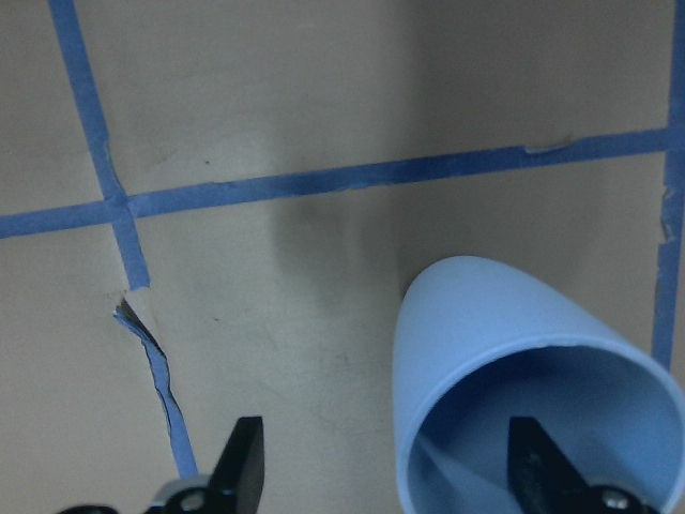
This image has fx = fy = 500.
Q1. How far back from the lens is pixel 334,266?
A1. Its depth is about 22.4 cm.

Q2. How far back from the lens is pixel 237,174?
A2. Its depth is about 21.1 cm.

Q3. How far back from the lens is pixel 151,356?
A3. Its depth is about 23.7 cm.

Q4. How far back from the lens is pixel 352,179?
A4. Its depth is about 21.2 cm.

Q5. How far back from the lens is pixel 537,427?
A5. Its depth is about 14.0 cm.

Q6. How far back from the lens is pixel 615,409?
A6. Its depth is about 15.7 cm.

